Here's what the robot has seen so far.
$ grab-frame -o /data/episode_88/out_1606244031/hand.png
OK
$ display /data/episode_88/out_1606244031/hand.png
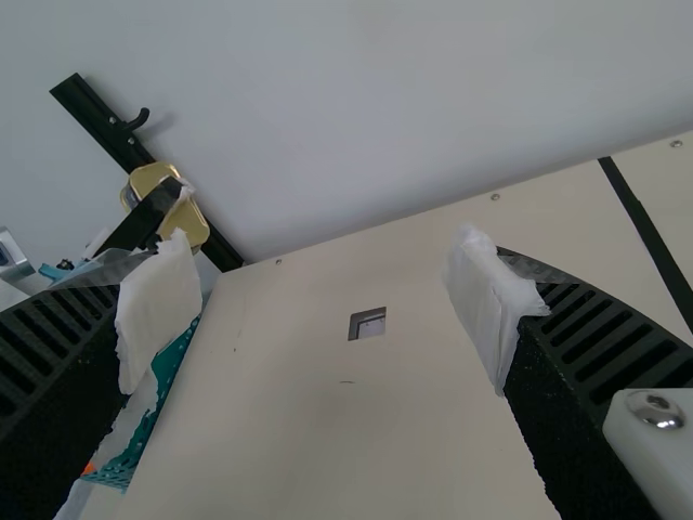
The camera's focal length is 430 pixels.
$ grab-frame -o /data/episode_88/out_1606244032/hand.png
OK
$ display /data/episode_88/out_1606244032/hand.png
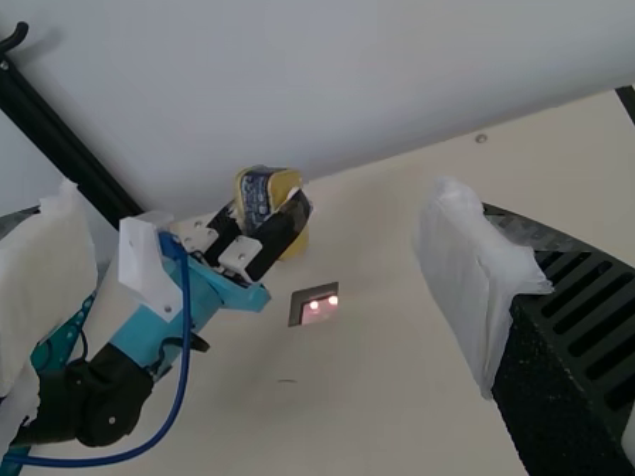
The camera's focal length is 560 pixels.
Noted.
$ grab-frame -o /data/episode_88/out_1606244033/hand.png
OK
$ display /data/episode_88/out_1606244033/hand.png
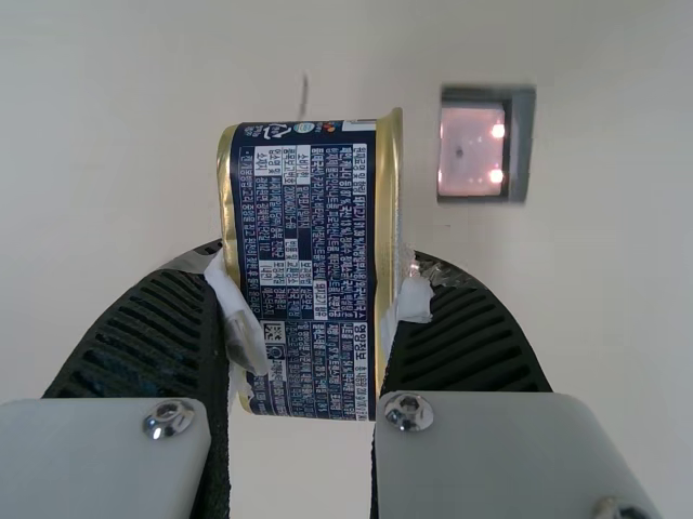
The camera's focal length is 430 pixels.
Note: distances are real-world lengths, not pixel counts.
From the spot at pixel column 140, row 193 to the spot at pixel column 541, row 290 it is twenty-three centimetres.
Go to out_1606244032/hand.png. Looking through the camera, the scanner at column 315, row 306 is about sixty-six centimetres away.
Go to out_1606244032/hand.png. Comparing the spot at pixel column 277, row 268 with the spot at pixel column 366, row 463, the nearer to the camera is the spot at pixel column 366, row 463.
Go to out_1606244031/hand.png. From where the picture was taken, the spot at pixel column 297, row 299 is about seventy-eight centimetres away.
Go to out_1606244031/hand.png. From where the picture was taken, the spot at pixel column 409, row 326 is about sixty-two centimetres away.
